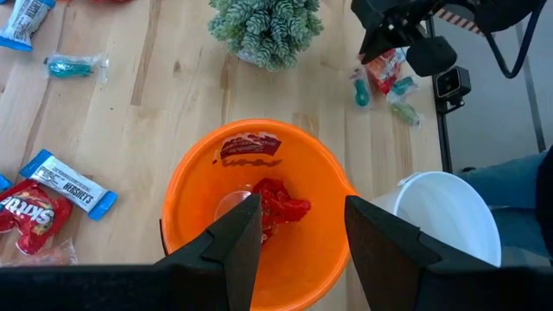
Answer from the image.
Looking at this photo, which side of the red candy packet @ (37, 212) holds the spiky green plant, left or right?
right
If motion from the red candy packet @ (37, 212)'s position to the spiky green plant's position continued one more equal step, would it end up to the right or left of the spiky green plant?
right
